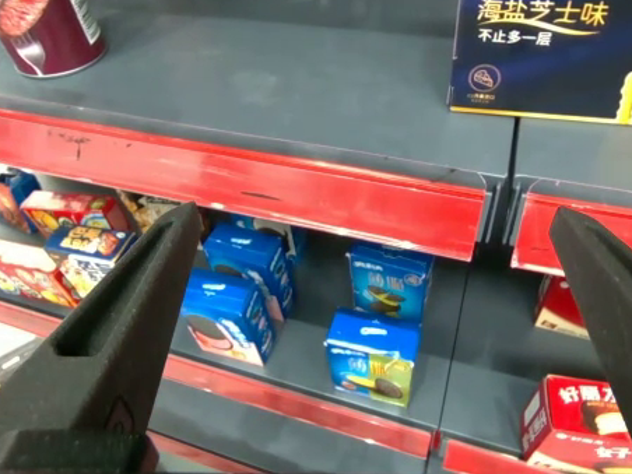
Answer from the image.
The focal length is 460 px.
<question>I'd like the distance from the camera to the surface at (621, 253). Answer in a sentence.</question>
<answer>The surface at (621, 253) sits 9.5 cm from the camera.</answer>
<question>Is the surface at (445, 113) at a shallower depth than the surface at (629, 273)? Answer yes or no.</question>
<answer>no</answer>
<question>Compute the depth of the surface at (448, 30) in camera coordinates. Answer in a sentence.</question>
<answer>Looking through the camera, the surface at (448, 30) is about 32.4 cm away.</answer>
<question>Which one is closer up, the surface at (604, 220) or the surface at (360, 129)? Answer in a sentence.</question>
<answer>Of the surface at (604, 220) and the surface at (360, 129), nearest the camera position is the surface at (604, 220).</answer>
<question>Report the depth value at the surface at (341, 220). Answer in a sentence.</question>
<answer>In this image, the depth of the surface at (341, 220) is roughly 25.7 cm.</answer>
